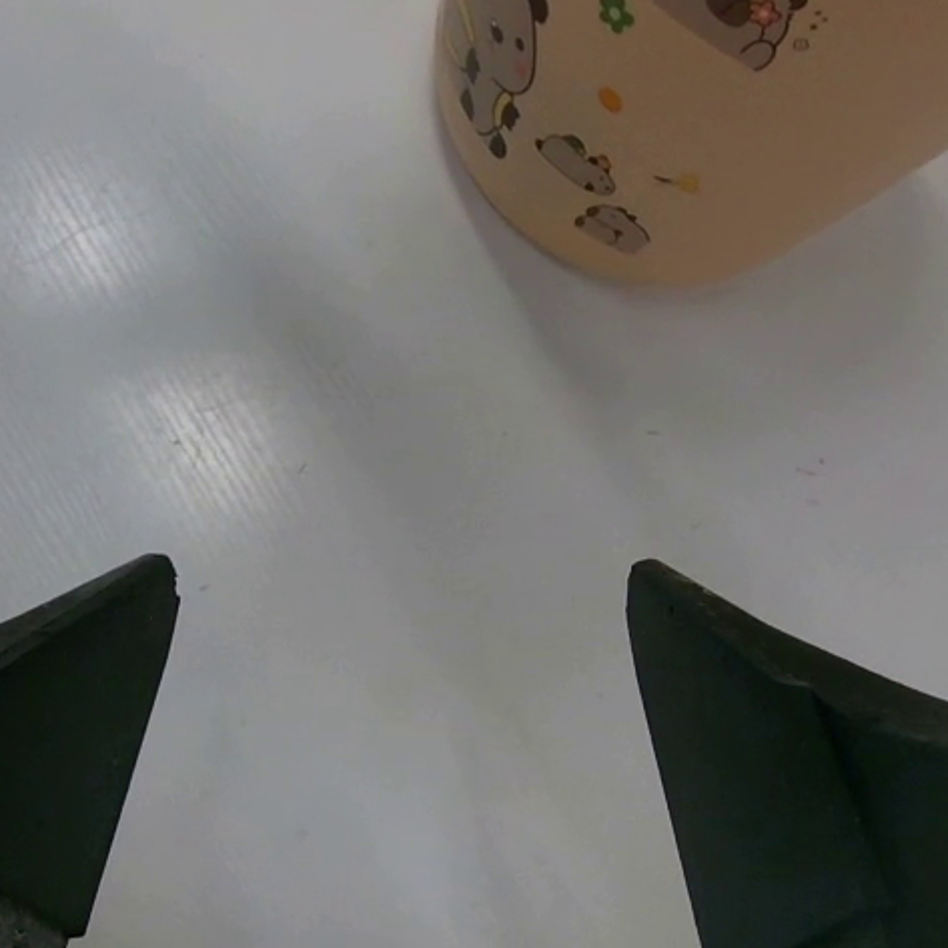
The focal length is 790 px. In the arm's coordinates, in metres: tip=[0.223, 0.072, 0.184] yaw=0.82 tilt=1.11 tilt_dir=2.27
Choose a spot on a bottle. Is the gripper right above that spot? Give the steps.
Bottle: pixel (666, 141)
Where the gripper would land: (317, 616)
Offset right in the picture ≈ 0.100 m
Offset up in the picture ≈ 0.151 m
Picture right, in the arm's axes = (cos(yaw), sin(yaw)) = (cos(0.82), sin(0.82)) = (0.682, 0.731)
Picture up, in the arm's axes = (-sin(yaw), cos(yaw)) = (-0.731, 0.682)
Move = offset right × picture right + offset up × picture up = 0.100 × (0.682, 0.731) + 0.151 × (-0.731, 0.682) = (-0.042, 0.176) m
Target = tip + move = (0.223, 0.072) + (-0.042, 0.176) = (0.181, 0.248) m
Length of the move = √((-0.042)² + 0.176²) = 0.181 m
Lined up (within 0.02 m)? 0.181 ≥ 0.02, so no
